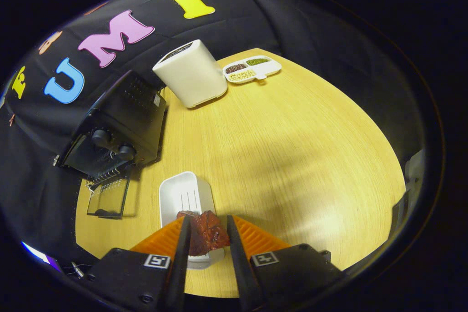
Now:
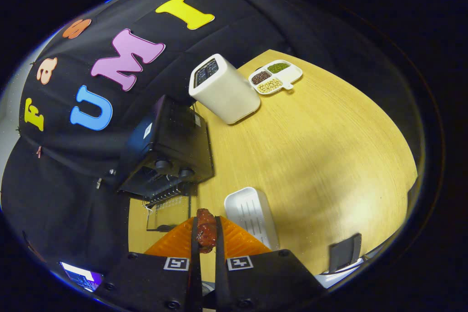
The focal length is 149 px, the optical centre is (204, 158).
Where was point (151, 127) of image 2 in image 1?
[102, 95]
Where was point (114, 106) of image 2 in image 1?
[87, 81]
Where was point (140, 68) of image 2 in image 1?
[123, 47]
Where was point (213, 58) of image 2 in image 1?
[191, 43]
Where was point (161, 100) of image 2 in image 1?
[125, 74]
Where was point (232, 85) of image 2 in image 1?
[199, 67]
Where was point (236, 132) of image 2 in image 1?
[193, 116]
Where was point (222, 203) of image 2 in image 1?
[158, 187]
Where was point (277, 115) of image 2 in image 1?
[241, 103]
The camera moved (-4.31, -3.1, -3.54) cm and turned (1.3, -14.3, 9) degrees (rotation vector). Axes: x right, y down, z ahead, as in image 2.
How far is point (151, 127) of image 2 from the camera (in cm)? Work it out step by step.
Match in image 1: (102, 95)
Lens distortion: too large to triangulate
Depth by eye ≈ 32.3 cm
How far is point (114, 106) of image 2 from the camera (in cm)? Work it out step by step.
Match in image 1: (87, 81)
Lens distortion: too large to triangulate
Depth by eye ≈ 70.5 cm
